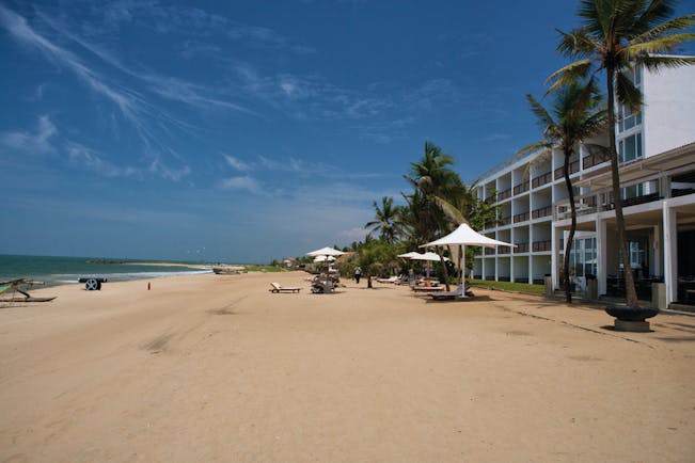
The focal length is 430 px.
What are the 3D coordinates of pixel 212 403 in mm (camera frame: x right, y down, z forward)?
(-1488, 1907, 4750)

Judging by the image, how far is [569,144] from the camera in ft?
52.3

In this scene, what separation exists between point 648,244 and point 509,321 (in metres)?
15.0

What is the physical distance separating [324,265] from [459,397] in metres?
45.3

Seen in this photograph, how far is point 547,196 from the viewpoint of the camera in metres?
36.1

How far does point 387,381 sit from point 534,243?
33294mm

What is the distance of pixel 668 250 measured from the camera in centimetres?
1281

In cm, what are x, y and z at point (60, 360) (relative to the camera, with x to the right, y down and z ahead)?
(-478, 214, 715)

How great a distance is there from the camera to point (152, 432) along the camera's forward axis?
13.1ft

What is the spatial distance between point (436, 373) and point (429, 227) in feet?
64.6

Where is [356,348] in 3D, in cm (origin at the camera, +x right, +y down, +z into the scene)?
(15, 207, 761)

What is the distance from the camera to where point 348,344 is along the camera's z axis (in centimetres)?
802

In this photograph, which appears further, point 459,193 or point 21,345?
point 459,193

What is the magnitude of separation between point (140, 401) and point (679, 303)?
48.5ft

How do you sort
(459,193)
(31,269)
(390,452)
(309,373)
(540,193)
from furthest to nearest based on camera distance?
(31,269)
(540,193)
(459,193)
(309,373)
(390,452)

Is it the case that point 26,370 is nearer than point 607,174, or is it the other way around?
point 26,370

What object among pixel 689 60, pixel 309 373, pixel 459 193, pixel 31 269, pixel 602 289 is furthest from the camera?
pixel 31 269

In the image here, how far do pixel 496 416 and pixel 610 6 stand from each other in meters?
11.9

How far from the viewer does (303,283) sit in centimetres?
3447

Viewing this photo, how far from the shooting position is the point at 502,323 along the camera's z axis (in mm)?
10352

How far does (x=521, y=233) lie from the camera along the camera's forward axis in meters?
39.2

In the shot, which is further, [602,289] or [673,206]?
[602,289]

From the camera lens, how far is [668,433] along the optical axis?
3.71m
